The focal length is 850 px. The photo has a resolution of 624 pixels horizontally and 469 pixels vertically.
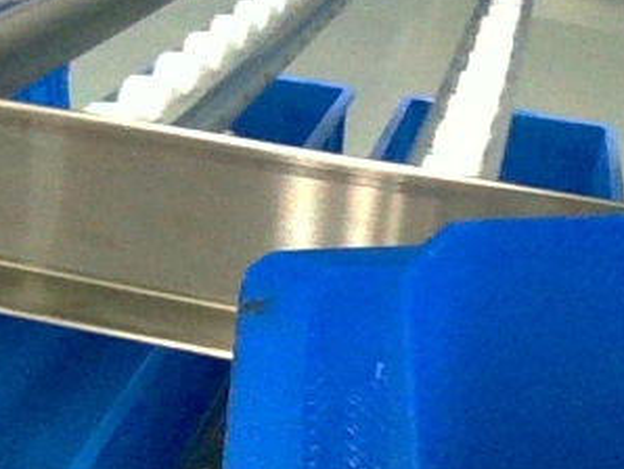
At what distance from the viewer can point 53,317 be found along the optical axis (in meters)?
0.359

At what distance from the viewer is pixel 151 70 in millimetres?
430

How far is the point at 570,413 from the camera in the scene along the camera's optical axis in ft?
0.201

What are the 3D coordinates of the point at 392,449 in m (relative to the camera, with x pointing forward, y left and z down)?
(0.062, -0.006, 0.016)

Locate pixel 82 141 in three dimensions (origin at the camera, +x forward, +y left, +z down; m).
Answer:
(0.314, 0.081, -0.033)

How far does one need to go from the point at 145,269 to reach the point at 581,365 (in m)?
0.282

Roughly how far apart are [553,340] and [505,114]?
37.3 cm

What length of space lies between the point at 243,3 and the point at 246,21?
0.098ft

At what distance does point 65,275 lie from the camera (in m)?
0.348

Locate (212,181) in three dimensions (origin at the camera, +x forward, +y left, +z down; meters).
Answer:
(0.306, 0.034, -0.019)

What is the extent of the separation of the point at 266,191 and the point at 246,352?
234 millimetres

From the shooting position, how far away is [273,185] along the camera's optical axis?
300mm

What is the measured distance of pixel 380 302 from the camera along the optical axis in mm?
67

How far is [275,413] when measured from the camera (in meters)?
0.066

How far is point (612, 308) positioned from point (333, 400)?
0.075ft

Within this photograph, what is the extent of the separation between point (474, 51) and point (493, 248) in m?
0.436

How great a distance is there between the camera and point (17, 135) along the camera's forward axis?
0.320 metres

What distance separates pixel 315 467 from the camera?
64 mm
